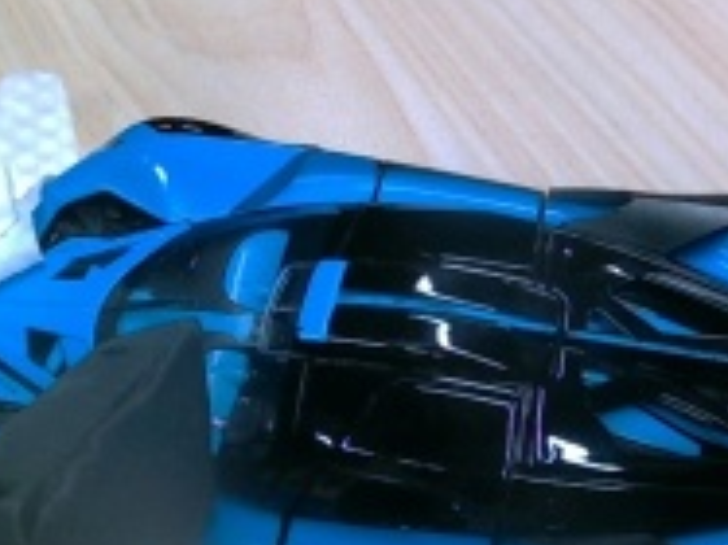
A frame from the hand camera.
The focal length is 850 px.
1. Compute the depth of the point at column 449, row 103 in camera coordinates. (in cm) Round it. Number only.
17
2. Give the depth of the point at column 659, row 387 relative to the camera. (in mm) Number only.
95
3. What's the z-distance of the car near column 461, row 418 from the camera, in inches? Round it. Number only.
3
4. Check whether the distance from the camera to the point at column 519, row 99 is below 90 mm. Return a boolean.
false
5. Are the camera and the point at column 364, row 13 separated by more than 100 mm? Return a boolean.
true
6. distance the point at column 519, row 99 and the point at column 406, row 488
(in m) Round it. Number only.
0.10
